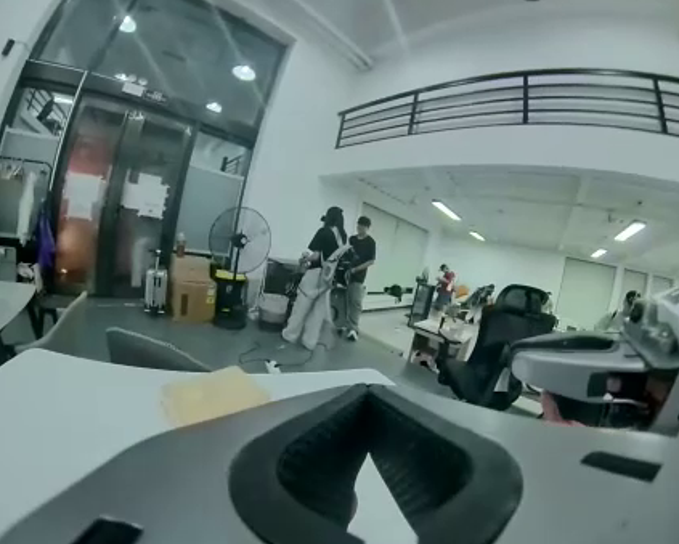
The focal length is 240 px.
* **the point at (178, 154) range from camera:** 109.5 in.
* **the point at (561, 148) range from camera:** 62.6 in.
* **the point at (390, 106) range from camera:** 128.2 in.
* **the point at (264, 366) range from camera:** 81.7 in.
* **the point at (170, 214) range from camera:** 114.0 in.
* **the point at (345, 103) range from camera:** 157.7 in.
